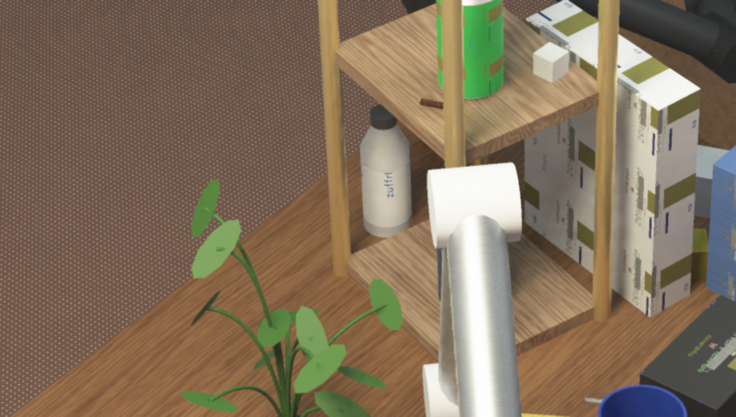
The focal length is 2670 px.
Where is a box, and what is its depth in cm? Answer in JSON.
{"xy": [639, 168], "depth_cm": 276.2}
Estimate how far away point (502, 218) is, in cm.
221.3
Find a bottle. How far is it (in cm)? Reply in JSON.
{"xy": [385, 175], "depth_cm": 293.0}
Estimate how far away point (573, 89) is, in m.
2.68
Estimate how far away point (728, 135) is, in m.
3.43
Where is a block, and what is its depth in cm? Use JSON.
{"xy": [550, 62], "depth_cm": 267.7}
